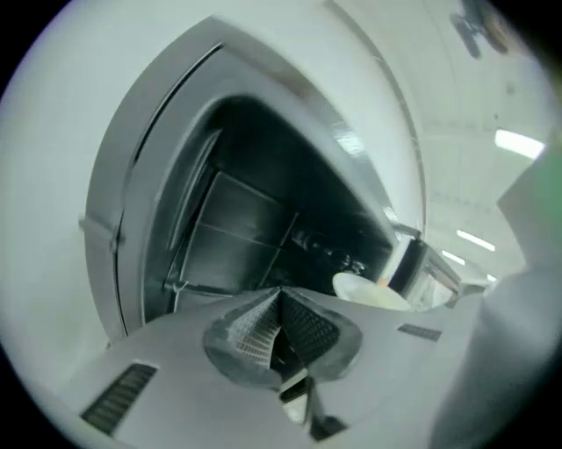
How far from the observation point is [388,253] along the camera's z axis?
0.212 meters

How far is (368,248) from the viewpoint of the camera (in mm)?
232
